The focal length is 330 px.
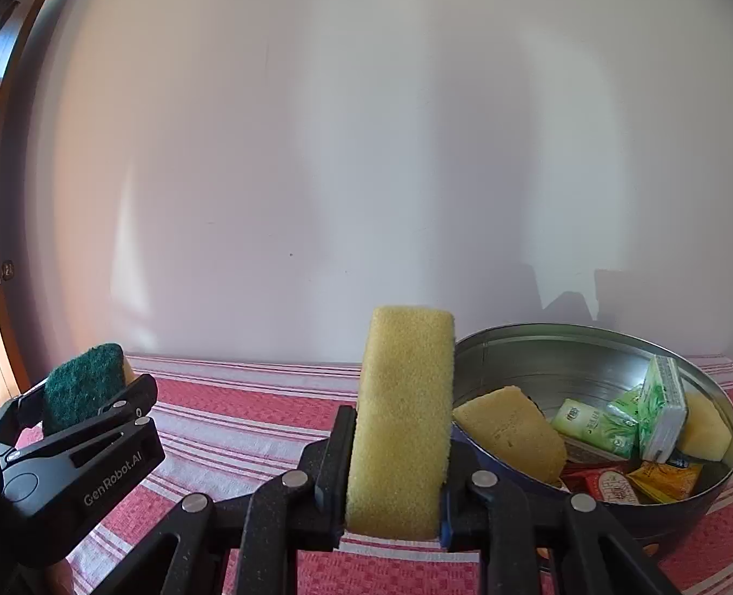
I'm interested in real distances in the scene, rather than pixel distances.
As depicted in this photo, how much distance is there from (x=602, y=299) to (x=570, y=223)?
0.094 meters

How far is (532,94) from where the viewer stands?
26.5 centimetres

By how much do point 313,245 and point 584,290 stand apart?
293 millimetres

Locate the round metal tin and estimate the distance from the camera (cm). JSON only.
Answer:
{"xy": [571, 347], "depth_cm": 26.6}

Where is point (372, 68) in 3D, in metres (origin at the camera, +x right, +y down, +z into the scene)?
(0.002, -0.238, 0.288)

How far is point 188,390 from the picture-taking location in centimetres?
31.8

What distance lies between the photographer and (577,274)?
0.303 m

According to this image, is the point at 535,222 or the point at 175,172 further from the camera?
the point at 175,172

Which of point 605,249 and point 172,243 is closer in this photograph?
point 605,249

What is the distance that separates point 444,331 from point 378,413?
30 mm

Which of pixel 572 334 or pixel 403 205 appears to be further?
pixel 403 205

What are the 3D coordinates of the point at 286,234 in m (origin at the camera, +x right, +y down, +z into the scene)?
(-0.085, -0.068, 0.347)

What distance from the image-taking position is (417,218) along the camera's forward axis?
321mm

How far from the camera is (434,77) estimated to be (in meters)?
0.280

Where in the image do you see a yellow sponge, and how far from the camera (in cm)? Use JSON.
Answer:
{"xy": [404, 422], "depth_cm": 8.0}

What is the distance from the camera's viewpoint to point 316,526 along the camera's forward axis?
6.3cm

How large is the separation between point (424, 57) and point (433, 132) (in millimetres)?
88

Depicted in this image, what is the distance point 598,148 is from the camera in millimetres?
265

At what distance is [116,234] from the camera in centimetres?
38.8
